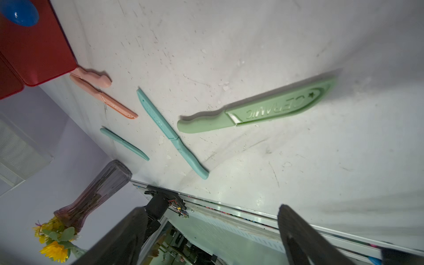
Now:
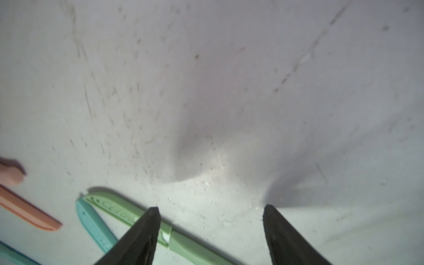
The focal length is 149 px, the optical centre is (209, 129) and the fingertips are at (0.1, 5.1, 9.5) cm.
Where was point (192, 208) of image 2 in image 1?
[200, 79]
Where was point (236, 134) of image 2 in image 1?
out of view
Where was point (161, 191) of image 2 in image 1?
[178, 68]
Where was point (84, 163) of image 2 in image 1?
[133, 60]
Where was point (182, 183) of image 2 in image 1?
[188, 56]
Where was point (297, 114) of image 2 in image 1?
out of view
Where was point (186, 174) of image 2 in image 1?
[188, 46]
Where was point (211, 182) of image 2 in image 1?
[206, 48]
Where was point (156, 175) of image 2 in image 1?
[171, 54]
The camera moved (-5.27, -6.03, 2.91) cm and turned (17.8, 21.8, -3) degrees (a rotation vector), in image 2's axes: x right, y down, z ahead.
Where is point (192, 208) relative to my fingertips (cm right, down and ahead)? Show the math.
In image 1: (200, 79)
Lens distortion: small, but non-square pixels can throw off triangulation
Depth by eye ≈ 11.6 cm
Right of the camera ≈ -1.3 cm
Down from the camera ≈ 5.7 cm
From the fingertips = (right, down, depth) - fingertips = (-1.3, 5.7, 11.6) - (0.1, 5.1, 9.5) = (-1.4, 0.6, 2.1) cm
If I closed now, would that point be between the fingertips? no
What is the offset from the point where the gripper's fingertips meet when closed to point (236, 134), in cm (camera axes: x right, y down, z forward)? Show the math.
In image 1: out of view, so can't triangulate
Depth by eye ≈ 8.8 cm
Right of the camera = (x - centre x) * depth / focal length = (236 - 209) * 8.8 / 149 = 1.6 cm
Down from the camera = (y - centre y) * depth / focal length = (134 - 129) * 8.8 / 149 = 0.3 cm
From the fingertips = (right, down, depth) - fingertips = (1.6, 0.3, 8.8) - (0.1, 5.1, 9.5) = (1.5, -4.8, -0.7) cm
If I closed now, would that point be between the fingertips? no
